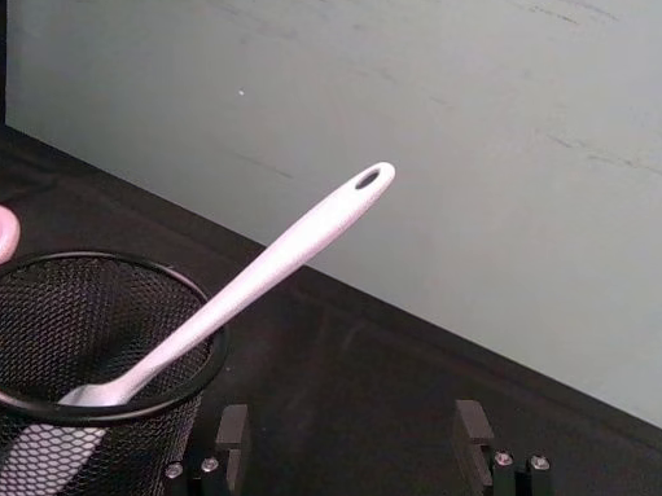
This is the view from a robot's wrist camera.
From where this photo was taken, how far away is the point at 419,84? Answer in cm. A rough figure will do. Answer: The camera is 66 cm from the point at 419,84.
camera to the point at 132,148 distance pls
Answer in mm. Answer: The depth is 808 mm.
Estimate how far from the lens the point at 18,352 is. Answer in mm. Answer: 199 mm.
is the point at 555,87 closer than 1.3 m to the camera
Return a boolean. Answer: true
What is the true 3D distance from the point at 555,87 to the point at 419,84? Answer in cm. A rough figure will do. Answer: Roughly 16 cm.
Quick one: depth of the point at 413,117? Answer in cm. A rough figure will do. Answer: The camera is 67 cm from the point at 413,117.
